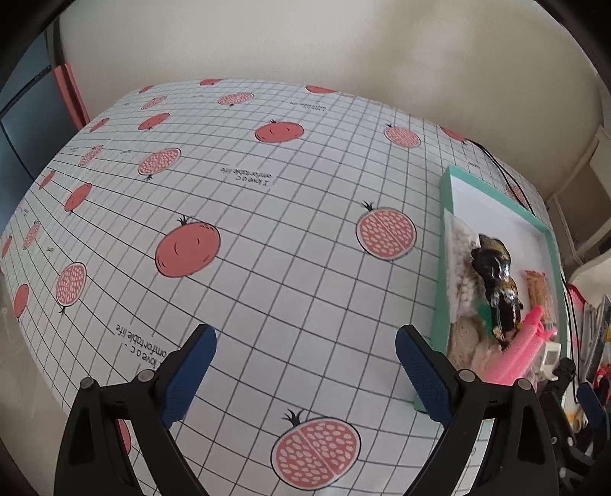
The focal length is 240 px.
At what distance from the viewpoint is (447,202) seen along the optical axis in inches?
9.17

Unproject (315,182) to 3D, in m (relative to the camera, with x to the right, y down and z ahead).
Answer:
(0.012, -0.091, 0.254)

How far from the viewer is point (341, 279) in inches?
7.91

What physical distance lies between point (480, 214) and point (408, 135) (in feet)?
0.601

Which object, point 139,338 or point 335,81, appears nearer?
point 139,338

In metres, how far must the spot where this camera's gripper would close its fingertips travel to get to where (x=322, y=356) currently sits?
0.055

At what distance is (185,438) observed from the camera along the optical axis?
0.128 meters

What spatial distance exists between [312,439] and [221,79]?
707mm

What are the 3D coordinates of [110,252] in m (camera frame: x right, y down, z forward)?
(-0.221, -0.013, 0.199)

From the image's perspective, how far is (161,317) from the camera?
0.173 meters

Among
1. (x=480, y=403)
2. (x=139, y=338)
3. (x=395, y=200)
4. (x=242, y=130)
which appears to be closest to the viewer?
(x=480, y=403)

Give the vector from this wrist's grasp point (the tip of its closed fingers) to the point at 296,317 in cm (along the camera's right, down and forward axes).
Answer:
(-0.6, 0.8, 5.3)

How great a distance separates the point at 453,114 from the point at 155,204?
0.592 meters

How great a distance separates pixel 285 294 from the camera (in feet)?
0.628

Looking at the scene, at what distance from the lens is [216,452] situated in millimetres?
126

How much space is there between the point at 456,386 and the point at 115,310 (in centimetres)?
26.1

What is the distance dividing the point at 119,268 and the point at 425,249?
322mm

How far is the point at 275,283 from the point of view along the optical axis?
19.6cm

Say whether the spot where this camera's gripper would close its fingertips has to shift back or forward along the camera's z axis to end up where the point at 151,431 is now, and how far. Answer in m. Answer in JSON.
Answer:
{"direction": "back", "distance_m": 0.089}

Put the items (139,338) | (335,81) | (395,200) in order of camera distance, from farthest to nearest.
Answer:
(335,81) → (395,200) → (139,338)

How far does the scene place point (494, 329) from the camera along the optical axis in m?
0.131

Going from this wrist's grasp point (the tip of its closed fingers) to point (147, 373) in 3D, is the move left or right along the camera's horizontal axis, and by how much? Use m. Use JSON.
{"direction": "left", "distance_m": 0.057}

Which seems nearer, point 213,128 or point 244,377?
point 244,377

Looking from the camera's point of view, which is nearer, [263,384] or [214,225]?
[263,384]

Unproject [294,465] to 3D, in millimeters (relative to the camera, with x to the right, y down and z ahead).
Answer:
(-7, 150, 127)

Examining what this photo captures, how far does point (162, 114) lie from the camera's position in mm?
352

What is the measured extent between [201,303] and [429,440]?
229 millimetres
